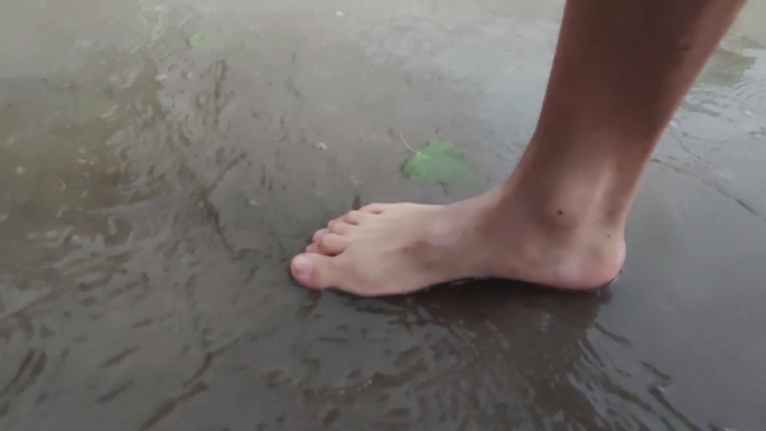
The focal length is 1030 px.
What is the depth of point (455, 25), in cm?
106.1
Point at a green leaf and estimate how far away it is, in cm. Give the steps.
Location: (438, 164)
Opposite edges: (404, 164), (467, 164)
Size in the image = 467 − 404 = 63 px
Physical size ≈ 5.2 cm
Depth = focal length × physical size ÷ size in the image = 1030 × 5.2 ÷ 63 = 85.0 cm
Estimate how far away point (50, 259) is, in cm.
73.9
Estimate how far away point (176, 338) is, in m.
0.69
